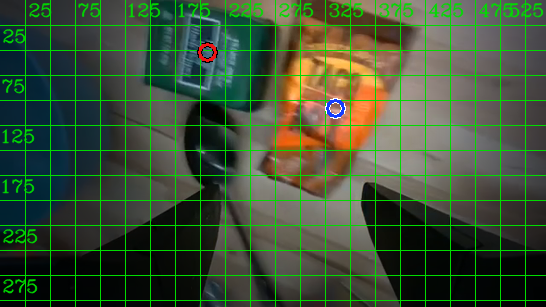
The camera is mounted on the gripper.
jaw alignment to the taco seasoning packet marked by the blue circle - Right by 3 centimetres; up by 2 centimetres.
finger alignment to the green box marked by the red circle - Left by 5 centimetres; up by 5 centimetres.
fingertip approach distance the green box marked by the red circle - 9 centimetres.
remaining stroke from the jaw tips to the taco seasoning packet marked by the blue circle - 8 centimetres.
